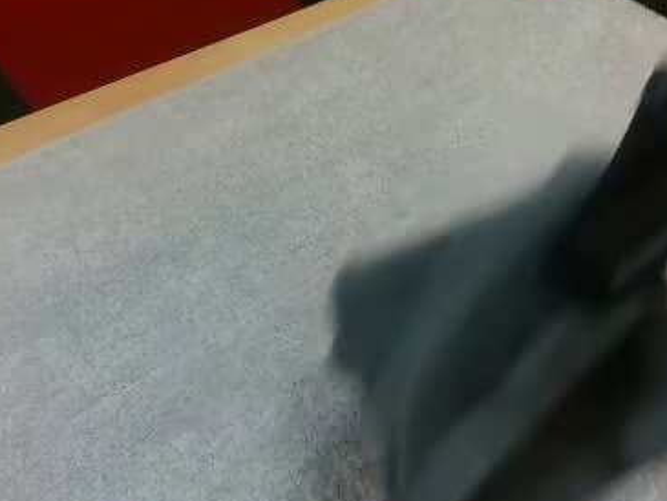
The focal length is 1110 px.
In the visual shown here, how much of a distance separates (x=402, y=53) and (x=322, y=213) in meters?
0.140

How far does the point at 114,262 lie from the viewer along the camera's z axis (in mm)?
574

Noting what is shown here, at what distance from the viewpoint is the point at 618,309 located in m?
0.353

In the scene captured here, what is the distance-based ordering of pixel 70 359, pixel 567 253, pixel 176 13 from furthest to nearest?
pixel 176 13, pixel 70 359, pixel 567 253

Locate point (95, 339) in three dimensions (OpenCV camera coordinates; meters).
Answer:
(-0.113, 0.043, 0.543)

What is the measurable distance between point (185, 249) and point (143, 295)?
3.5 cm

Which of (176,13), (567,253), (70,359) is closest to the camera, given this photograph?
(567,253)

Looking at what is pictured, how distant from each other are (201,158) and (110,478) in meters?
0.202

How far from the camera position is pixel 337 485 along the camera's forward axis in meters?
0.491

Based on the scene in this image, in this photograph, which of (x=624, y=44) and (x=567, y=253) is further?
(x=624, y=44)

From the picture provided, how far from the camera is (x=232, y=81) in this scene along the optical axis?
665 mm

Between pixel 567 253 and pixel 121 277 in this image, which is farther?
pixel 121 277

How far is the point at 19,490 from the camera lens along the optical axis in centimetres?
48.9

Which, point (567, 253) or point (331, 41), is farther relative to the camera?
point (331, 41)

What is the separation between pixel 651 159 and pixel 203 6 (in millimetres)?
834

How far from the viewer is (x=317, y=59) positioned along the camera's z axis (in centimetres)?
68.0

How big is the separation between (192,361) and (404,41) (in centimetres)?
26.5

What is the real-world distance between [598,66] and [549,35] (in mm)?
39

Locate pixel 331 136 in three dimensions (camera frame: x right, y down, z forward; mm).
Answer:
(-1, -65, 637)

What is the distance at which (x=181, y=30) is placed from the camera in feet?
3.639

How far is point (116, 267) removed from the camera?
57.2 centimetres

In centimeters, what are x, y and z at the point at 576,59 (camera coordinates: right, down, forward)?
(14.9, -11.7, 68.2)

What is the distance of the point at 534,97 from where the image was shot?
660 millimetres
